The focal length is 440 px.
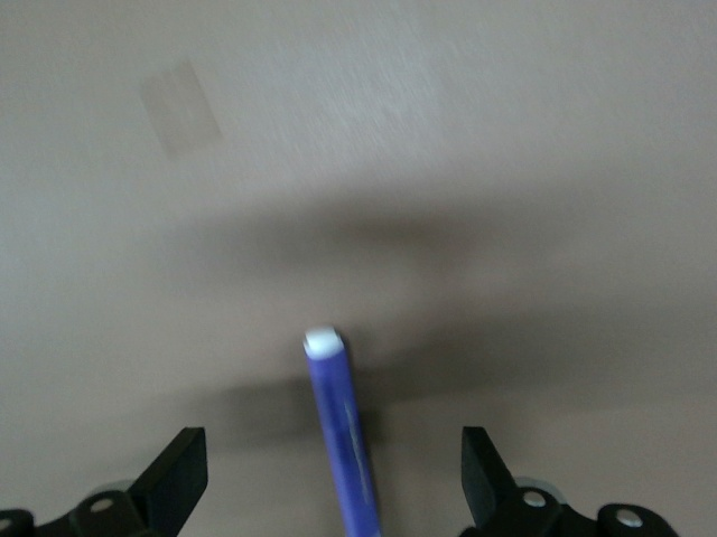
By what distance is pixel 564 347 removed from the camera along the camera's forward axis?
0.567 ft

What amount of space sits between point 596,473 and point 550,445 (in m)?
0.03

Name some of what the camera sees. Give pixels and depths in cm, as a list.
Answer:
- purple pen (342,431): 17.8 cm

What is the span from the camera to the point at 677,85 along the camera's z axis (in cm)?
14.7

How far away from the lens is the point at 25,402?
194 mm

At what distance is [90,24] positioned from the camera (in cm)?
15.4

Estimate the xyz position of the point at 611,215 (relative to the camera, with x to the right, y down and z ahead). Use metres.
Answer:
(0.092, -0.021, 0.159)

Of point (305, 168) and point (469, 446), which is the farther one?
point (305, 168)

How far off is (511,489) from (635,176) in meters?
0.12

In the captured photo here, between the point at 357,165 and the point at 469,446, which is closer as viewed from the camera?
the point at 469,446

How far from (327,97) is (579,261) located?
112 millimetres

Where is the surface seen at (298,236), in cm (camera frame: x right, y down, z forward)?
(-2.5, -1.4, 16.8)

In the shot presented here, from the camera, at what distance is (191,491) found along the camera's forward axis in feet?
0.45

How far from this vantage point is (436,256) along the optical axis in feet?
0.55

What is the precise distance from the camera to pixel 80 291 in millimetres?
179

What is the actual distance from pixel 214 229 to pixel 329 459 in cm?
10.7

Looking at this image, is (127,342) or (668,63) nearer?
(668,63)

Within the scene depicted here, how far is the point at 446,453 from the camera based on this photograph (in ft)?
0.62
